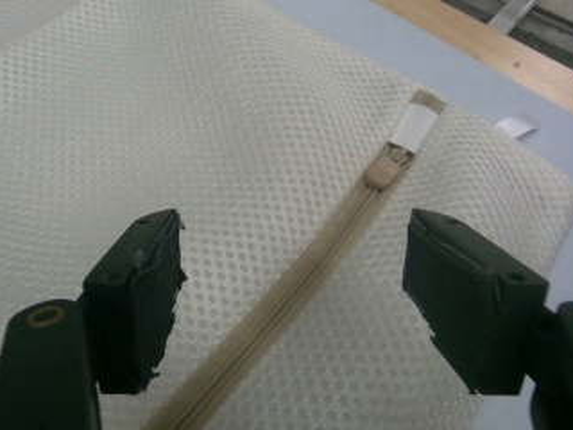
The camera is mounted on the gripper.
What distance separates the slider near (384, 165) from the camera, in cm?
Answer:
16.1 cm
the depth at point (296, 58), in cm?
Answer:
17.9 cm
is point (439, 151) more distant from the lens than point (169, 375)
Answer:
Yes
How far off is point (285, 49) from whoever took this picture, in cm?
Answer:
18.1 cm
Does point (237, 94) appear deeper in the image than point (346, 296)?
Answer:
Yes
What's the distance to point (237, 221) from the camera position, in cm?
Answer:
14.1 cm
